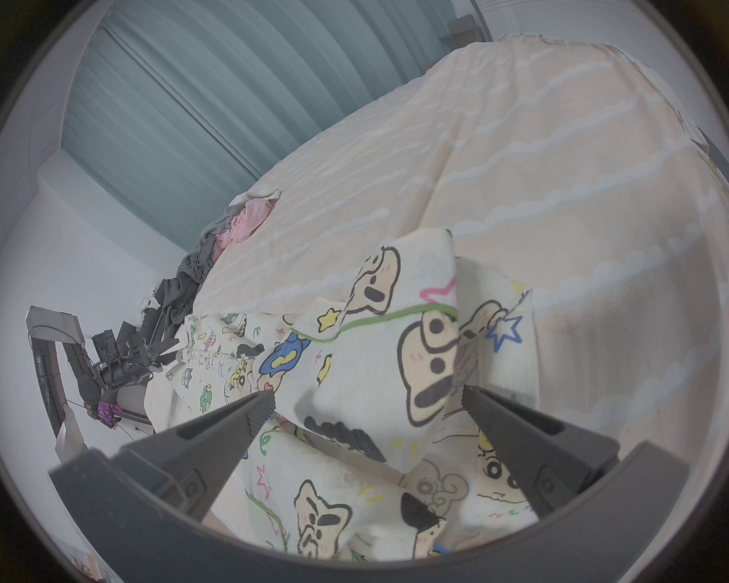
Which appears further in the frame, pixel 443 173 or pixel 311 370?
pixel 443 173

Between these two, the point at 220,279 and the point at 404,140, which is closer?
the point at 404,140

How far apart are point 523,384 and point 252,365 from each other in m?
0.187

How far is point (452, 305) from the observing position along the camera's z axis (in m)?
0.070

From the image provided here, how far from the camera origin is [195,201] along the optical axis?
1442 millimetres

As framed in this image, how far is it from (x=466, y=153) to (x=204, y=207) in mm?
2229

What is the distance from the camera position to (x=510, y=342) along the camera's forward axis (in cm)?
9.3

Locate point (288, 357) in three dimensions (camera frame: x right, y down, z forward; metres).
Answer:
(-0.057, 0.048, 0.138)

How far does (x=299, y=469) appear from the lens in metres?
0.090

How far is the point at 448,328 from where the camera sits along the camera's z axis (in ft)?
0.220

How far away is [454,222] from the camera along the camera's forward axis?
0.535 ft

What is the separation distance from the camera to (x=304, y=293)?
0.753 feet

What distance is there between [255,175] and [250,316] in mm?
1614

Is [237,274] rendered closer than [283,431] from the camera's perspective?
No

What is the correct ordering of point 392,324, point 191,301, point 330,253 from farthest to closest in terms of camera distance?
1. point 191,301
2. point 330,253
3. point 392,324

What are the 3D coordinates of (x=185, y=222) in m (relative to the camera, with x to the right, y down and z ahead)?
(-1.916, -0.745, 1.618)

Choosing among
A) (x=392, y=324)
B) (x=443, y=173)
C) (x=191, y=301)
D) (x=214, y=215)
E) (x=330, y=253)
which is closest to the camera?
(x=392, y=324)

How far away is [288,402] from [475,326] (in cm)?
12.1

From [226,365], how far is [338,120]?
1484 mm

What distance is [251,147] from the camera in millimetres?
1147

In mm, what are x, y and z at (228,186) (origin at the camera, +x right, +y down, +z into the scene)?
(-1169, -900, 1382)

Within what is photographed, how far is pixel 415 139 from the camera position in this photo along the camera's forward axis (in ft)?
0.903

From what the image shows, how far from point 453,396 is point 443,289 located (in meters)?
0.074
